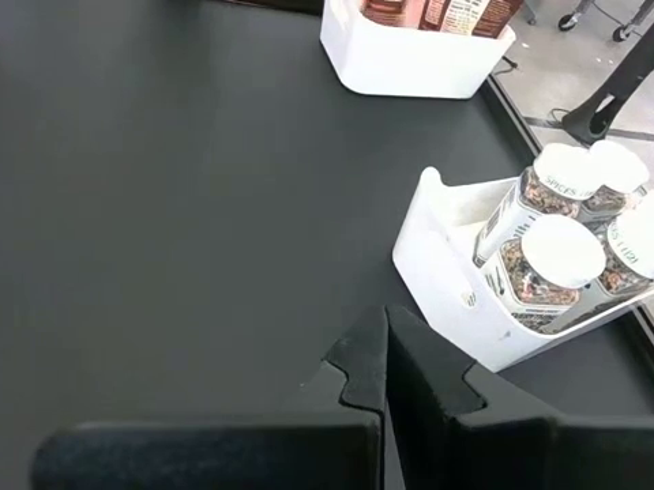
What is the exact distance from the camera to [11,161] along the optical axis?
1.055 feet

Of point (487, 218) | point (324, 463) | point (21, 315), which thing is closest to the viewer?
point (324, 463)

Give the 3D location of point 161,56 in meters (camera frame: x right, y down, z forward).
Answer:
(-0.162, -0.185, 0.438)

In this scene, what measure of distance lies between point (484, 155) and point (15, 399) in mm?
452

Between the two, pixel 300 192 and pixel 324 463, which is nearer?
pixel 324 463

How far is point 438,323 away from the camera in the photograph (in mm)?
312

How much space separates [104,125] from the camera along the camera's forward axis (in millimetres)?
364

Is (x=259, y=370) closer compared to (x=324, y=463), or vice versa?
(x=324, y=463)

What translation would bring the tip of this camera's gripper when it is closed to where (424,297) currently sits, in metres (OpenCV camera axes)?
(0.057, 0.019, 0.213)

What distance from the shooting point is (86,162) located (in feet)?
1.109

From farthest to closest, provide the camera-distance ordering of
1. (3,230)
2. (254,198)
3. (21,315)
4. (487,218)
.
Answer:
(487,218) → (254,198) → (3,230) → (21,315)

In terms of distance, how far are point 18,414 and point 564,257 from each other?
30.3 cm

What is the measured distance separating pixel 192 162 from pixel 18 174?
0.393 ft

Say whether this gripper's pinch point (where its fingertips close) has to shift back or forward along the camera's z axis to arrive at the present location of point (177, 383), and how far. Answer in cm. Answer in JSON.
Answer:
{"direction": "forward", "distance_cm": 15.0}

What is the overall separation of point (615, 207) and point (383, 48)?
0.868 ft

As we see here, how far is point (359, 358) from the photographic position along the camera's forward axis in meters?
0.075

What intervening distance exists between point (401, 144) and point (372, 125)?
36 mm

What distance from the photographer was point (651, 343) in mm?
341

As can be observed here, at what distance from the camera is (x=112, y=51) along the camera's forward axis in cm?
42.4

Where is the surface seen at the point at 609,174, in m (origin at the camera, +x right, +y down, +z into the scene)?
(0.207, -0.051, 0.314)

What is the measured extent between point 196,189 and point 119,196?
0.181 feet

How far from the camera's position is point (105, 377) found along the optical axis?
0.251 meters

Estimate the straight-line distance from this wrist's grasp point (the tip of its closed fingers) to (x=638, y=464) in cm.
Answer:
7.6

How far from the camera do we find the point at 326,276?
330 millimetres

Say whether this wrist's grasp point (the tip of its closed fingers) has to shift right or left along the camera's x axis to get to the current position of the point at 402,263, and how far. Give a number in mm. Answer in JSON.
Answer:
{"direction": "right", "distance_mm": 44}

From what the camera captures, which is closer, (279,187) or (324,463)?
(324,463)

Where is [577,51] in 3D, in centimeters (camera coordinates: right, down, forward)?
(165.6, -128.7, 285.8)
